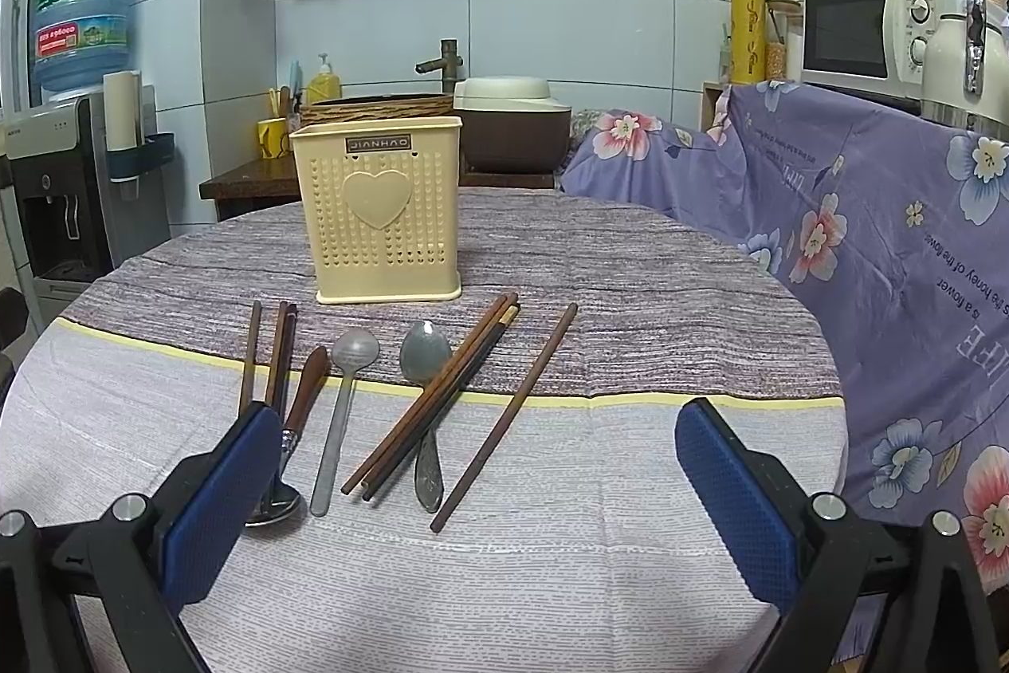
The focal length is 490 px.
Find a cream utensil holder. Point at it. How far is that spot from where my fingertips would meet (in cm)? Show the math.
Where the fingertips would meet: pixel (481, 399), depth ≈ 12.9 cm
Cream utensil holder: pixel (382, 218), depth ≈ 40.8 cm
Forward = object depth - fingertip depth = 40.8 - 12.9 = 27.9 cm
Right of the fingertips ≈ -8.1 cm
Down from the fingertips ≈ -7.5 cm
Distance = sqrt(forward^2 + right^2 + down^2) = sqrt(27.9^2 + (-8.1)^2 + (-7.5)^2) = 30.0 cm
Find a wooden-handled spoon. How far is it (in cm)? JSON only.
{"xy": [300, 403], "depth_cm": 29.2}
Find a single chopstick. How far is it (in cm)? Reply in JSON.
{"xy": [504, 419], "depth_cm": 28.9}
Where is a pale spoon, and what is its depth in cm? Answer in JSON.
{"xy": [342, 419], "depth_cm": 28.7}
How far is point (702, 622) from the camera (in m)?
0.148
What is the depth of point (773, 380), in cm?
30.3
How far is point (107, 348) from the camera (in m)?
0.348
